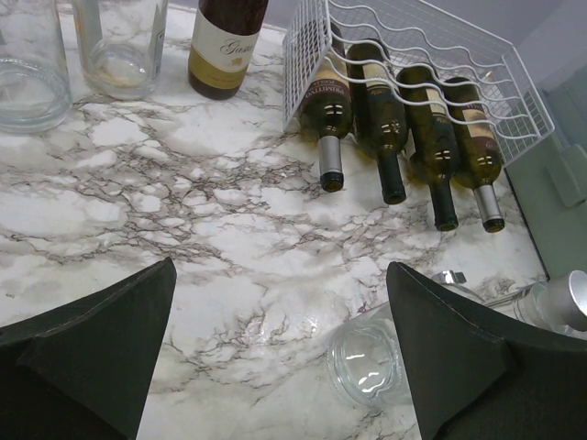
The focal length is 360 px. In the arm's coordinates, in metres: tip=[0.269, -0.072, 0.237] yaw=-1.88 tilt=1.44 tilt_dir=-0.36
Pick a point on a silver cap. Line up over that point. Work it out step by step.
Silver cap: pixel (567, 291)
Where the gripper would land: (197, 366)
Gap right in the picture ≈ 0.163 m
Gap up in the picture ≈ 0.010 m
Picture right, in the arm's axes = (cos(yaw), sin(yaw)) = (cos(-1.88), sin(-1.88)) = (-0.304, -0.953)
Picture up, in the arm's axes = (-sin(yaw), cos(yaw)) = (0.953, -0.304)
Move = gap right * picture right + gap up * picture up = 0.163 * (-0.304, -0.953) + 0.010 * (0.953, -0.304) = (-0.040, -0.158) m
New position = tip + move = (0.269, -0.072) + (-0.040, -0.158) = (0.229, -0.230) m
Length of the move = sqrt((-0.040)^2 + (-0.158)^2) = 0.163 m
Lined up before moving (within 0.02 m)? 0.163 >= 0.02, so no
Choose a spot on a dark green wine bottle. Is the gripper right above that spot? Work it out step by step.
Dark green wine bottle: pixel (380, 115)
Where the gripper would land: (197, 366)
Gap right in the picture ≈ 0.189 m
Gap up in the picture ≈ 0.331 m
Picture right, in the arm's axes = (cos(yaw), sin(yaw)) = (cos(-1.88), sin(-1.88)) = (-0.304, -0.953)
Picture up, in the arm's axes = (-sin(yaw), cos(yaw)) = (0.953, -0.304)
Move = gap right * picture right + gap up * picture up = 0.189 * (-0.304, -0.953) + 0.331 * (0.953, -0.304) = (0.258, -0.281) m
New position = tip + move = (0.269, -0.072) + (0.258, -0.281) = (0.527, -0.353) m
Length of the move = sqrt(0.258^2 + (-0.281)^2) = 0.381 m
Lined up (within 0.02 m)? 0.381 >= 0.02, so no
